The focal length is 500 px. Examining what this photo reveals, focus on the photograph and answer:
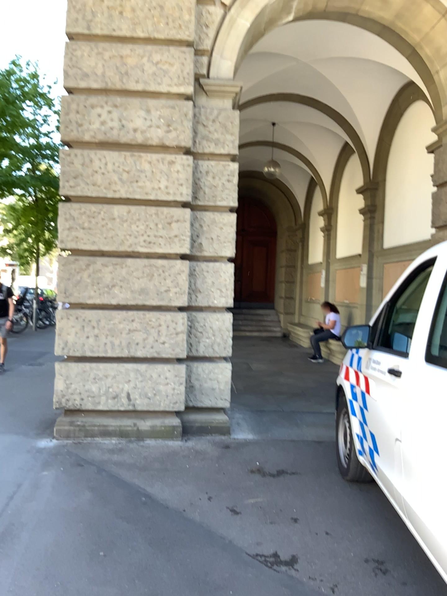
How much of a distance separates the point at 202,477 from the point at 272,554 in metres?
1.20

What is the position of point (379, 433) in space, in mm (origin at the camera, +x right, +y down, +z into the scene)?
(944, 832, 3047)

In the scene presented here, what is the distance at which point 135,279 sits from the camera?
4812mm

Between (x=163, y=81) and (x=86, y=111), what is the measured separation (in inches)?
30.7

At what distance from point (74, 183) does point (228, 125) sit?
160cm

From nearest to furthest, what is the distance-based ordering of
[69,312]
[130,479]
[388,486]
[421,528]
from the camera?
[421,528] → [388,486] → [130,479] → [69,312]

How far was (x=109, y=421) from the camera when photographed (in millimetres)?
4840

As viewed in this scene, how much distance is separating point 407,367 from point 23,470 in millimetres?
3028

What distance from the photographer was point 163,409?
16.0 ft

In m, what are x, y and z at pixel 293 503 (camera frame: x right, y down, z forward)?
(0.49, 1.46, 3.54)

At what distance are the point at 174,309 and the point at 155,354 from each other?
46 centimetres

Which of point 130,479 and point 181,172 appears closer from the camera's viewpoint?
point 130,479

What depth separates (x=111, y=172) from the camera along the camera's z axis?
476 cm

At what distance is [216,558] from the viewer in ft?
9.06

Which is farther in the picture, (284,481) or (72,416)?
(72,416)

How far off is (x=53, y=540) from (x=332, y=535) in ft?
5.45

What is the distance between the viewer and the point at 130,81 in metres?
4.72

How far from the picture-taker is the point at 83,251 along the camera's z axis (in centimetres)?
476

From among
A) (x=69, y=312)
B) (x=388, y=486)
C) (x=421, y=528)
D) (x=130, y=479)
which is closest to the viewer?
(x=421, y=528)

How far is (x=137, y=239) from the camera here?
15.7 feet

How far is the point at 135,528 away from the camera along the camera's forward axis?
306 centimetres

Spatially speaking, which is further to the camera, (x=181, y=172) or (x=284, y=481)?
(x=181, y=172)

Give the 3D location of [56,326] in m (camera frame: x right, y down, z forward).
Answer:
(-1.62, 0.28, 4.80)
